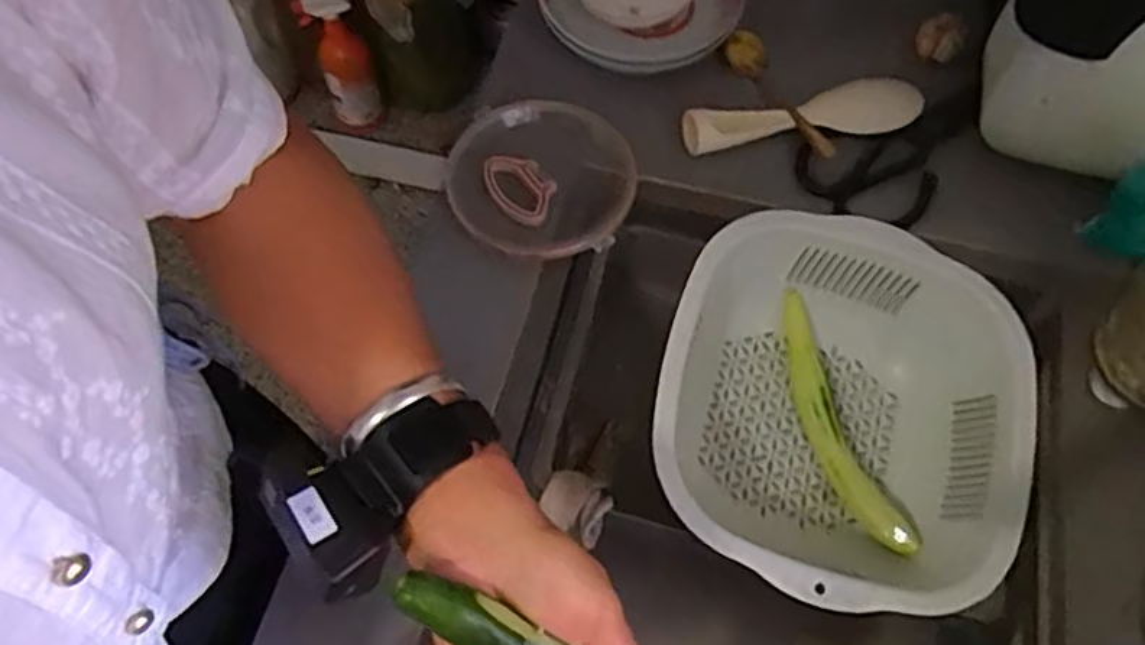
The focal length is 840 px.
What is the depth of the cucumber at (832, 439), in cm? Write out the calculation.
Edges: (783, 294), (912, 554)
Physical size across the line of sight ≈ 22.5 cm
Apparent size = √((912 − 783)² + (554 − 294)²) = 290 px
Distance from the camera = focal length × physical size ÷ apparent size = 840 × 22.5 ÷ 290 = 65.2 cm
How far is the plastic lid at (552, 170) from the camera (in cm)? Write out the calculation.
Edges: (444, 179), (637, 179)
Physical size across the line of sight ≈ 14.8 cm
Apparent size = 637 − 444 = 193 px
Distance from the camera = focal length × physical size ÷ apparent size = 840 × 14.8 ÷ 193 = 64.4 cm
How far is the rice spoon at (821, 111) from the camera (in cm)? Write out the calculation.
Edges: (681, 129), (924, 100)
Physical size across the line of sight ≈ 19.5 cm
Apparent size = √((924 − 681)² + (129 − 100)²) = 245 px
Distance from the camera = focal length × physical size ÷ apparent size = 840 × 19.5 ÷ 245 = 66.9 cm
